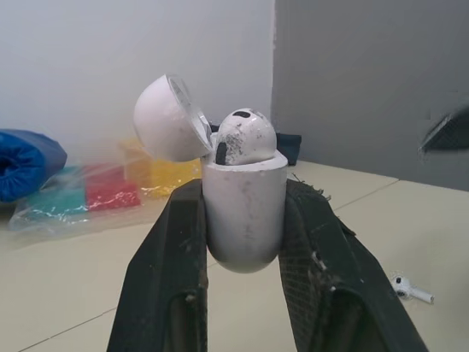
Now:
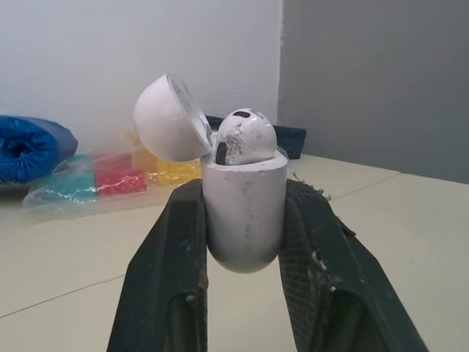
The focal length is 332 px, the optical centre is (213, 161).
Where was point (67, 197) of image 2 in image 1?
[56, 217]
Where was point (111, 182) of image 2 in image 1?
[103, 199]
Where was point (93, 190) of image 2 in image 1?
[84, 208]
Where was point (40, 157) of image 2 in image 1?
[27, 174]
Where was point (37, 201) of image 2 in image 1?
[24, 222]
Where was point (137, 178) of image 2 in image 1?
[130, 194]
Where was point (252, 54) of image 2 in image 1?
[244, 59]
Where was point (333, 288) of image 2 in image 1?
on the gripper
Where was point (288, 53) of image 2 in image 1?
[280, 58]
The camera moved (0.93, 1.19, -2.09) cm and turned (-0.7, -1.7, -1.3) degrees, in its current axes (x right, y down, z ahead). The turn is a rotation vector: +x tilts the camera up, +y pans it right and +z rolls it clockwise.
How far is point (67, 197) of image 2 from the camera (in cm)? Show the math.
In image 1: (56, 217)
Lens distortion: small
Without the rotation = (56, 217) rotated by (0.7, 1.7, 1.3) degrees = (67, 209)
Parallax in y = 209 - 197 = 12 px
Pixels from centre = 209 - 161 = 48 px
Depth = (focal length * move down - pixels from centre * move ahead) / parallax = (332 * 1.19 - 48 * (-2.09)) / 12 = (395.08 - (-100.32)) / 12 = 495.4 / 12 = 41.3 cm
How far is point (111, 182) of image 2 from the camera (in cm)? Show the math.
In image 1: (103, 199)
Lens distortion: small
Without the rotation = (103, 199) rotated by (0.7, 1.7, 1.3) degrees = (113, 192)
Parallax in y = 192 - 182 = 10 px
Pixels from centre = 192 - 161 = 31 px
Depth = (focal length * move down - pixels from centre * move ahead) / parallax = (332 * 1.19 - 31 * (-2.09)) / 10 = (395.08 - (-64.79)) / 10 = 459.87 / 10 = 46.0 cm
